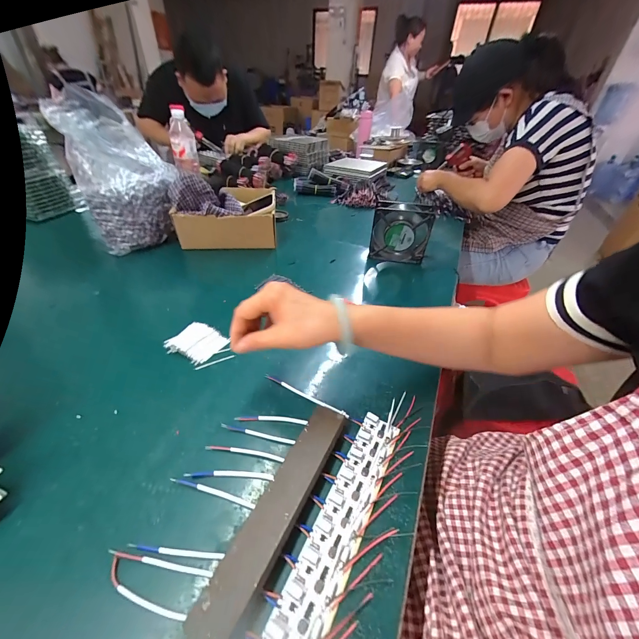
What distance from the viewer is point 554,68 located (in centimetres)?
86.9

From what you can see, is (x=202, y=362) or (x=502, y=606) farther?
(x=202, y=362)

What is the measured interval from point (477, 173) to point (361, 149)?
0.593m

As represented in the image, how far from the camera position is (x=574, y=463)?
20.5cm

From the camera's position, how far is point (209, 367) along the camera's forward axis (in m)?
0.395

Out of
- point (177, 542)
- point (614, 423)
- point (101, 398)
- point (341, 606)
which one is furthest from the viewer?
point (101, 398)

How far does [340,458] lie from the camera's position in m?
0.301

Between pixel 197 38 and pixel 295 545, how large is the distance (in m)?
1.178

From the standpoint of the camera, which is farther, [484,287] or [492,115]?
[484,287]

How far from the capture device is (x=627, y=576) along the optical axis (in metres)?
0.157

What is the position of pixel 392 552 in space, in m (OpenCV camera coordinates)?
(0.063, 0.200, 0.244)

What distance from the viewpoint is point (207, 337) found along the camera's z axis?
16.89 inches

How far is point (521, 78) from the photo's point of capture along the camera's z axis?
84.3 centimetres

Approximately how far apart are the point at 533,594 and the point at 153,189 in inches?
31.23

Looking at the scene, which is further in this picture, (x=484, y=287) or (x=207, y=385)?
(x=484, y=287)

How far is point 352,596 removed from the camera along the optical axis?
0.221 meters

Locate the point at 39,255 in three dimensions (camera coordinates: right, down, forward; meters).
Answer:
(-0.707, -0.162, 0.717)

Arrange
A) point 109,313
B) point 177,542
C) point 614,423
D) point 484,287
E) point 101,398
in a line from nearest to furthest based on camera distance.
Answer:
1. point 614,423
2. point 177,542
3. point 101,398
4. point 109,313
5. point 484,287

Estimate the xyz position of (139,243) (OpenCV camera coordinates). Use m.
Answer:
(-0.388, -0.164, 0.613)

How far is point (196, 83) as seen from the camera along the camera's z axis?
1014 mm

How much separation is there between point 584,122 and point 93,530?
51.15 inches

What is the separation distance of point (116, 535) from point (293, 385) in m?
0.217

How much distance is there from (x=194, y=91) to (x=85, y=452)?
128.8cm
